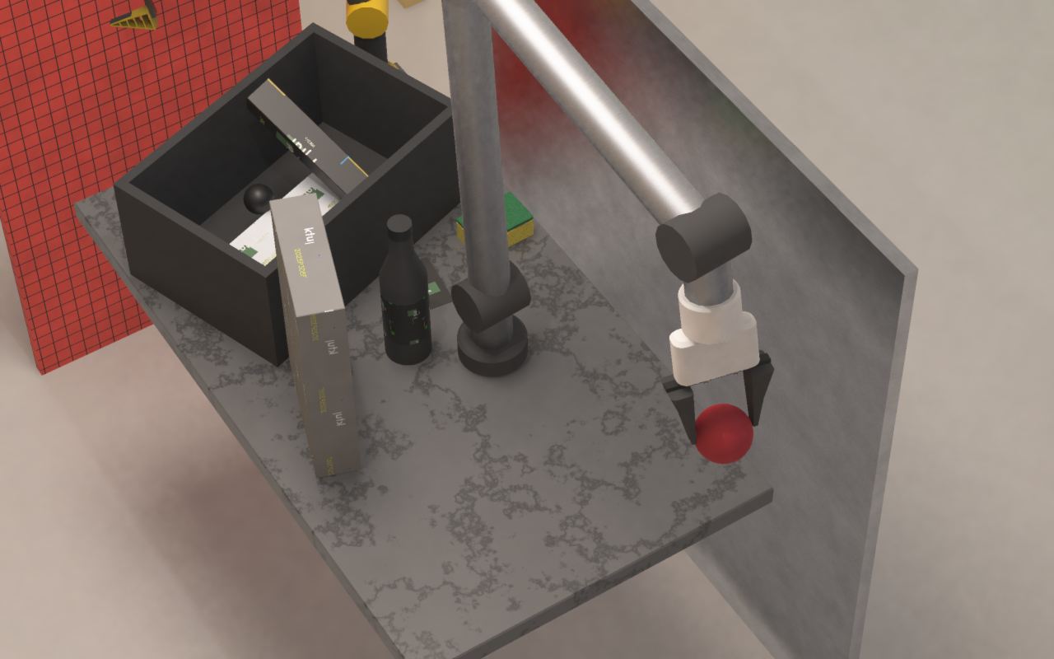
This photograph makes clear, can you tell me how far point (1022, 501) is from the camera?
12.957 ft

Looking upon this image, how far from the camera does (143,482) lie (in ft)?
13.11

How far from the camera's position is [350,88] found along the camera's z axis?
135.48 inches

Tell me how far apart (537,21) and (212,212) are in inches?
32.78

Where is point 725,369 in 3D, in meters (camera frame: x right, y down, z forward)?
(0.213, 0.043, 2.746)

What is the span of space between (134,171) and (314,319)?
0.46 metres

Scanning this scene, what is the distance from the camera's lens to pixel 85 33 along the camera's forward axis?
3.71 m

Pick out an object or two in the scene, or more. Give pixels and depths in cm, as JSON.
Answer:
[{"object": "box", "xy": [316, 334], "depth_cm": 294.0}]

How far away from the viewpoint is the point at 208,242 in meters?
3.17

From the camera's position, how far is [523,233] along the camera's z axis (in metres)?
3.38

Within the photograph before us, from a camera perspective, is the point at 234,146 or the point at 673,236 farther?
the point at 234,146

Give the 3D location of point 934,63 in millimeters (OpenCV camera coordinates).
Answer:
(729, -476, 4591)

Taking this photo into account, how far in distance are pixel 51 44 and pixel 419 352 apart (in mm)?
830

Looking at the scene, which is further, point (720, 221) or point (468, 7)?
point (468, 7)

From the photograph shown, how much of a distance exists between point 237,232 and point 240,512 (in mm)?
689

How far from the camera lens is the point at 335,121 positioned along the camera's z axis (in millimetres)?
3517

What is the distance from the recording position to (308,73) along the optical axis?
345.1 cm

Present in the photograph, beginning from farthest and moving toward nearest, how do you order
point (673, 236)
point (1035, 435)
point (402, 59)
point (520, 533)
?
point (402, 59)
point (1035, 435)
point (520, 533)
point (673, 236)
